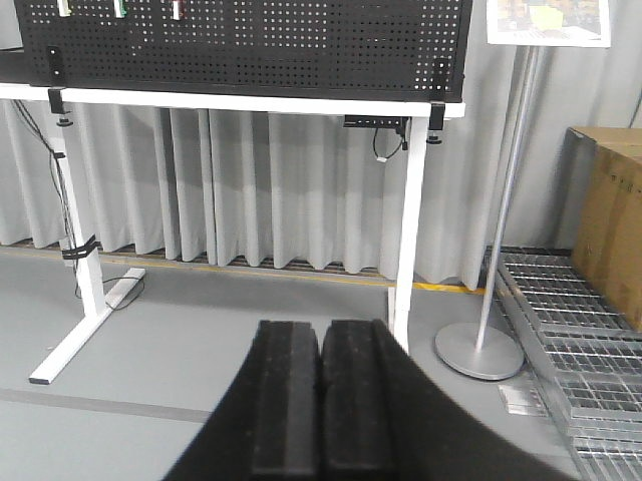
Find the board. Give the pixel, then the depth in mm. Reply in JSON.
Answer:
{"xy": [251, 40], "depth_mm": 1086}

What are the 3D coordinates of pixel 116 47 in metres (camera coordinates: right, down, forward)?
(-0.452, -0.399, 1.118)

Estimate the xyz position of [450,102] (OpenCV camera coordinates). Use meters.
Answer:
(0.290, -0.271, 1.092)

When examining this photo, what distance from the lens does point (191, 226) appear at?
2.042 m

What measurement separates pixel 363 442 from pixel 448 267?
2.002 metres

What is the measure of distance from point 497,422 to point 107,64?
51.97 inches

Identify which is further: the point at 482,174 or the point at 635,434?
the point at 482,174

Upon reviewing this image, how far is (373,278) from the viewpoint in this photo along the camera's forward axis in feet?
6.639

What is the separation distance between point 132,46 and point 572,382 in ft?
4.454

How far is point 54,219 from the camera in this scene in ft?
7.117

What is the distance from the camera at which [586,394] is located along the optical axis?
127.2 cm

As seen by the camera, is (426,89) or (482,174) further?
(482,174)

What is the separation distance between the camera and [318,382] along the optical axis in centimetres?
9.2

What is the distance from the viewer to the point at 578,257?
1.715 m

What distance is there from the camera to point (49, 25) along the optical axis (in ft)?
3.649

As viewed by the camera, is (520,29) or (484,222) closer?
(520,29)

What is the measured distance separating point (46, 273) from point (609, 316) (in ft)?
6.694

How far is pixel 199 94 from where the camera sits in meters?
1.140
